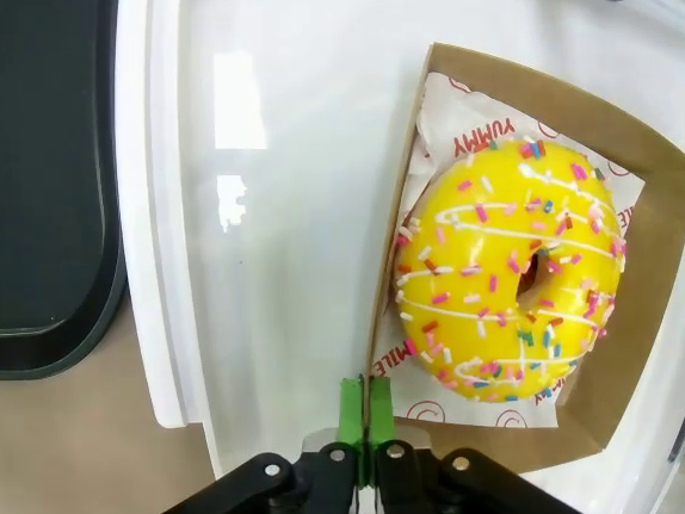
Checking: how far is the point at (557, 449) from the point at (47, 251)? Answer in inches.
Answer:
9.0 inches
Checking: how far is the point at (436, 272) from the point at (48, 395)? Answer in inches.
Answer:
6.3 inches
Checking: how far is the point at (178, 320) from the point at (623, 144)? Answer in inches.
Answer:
7.1 inches
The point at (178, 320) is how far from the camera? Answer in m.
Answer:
0.125 metres
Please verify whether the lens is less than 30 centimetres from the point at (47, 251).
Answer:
Yes
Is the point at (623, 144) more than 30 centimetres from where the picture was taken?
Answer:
No
